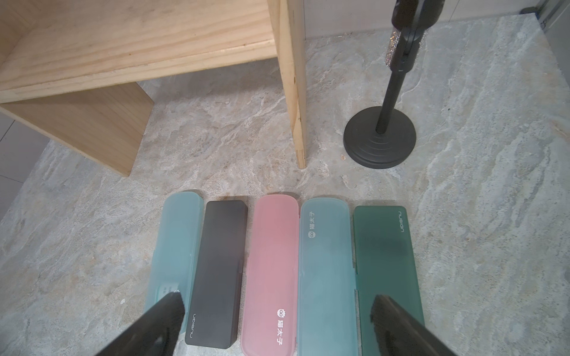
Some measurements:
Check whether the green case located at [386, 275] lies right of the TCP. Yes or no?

yes

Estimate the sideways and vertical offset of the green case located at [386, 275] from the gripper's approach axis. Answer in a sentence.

In gripper coordinates, pointing the fingers straight at the green case located at [386, 275] calls for a shift of 14 cm right and 12 cm down.

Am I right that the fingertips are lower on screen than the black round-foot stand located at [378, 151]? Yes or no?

Yes.

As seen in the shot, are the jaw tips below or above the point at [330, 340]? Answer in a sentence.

In the shot, the jaw tips are above the point at [330, 340].

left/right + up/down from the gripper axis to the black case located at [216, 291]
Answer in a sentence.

It's 9 cm left and 17 cm down in the gripper's frame.

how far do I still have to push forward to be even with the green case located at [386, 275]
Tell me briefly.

The green case located at [386, 275]: 12 cm.

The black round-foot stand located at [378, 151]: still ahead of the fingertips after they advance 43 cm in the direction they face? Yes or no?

no

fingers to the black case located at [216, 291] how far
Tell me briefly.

My estimate: 24 cm.

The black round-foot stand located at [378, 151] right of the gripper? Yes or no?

yes

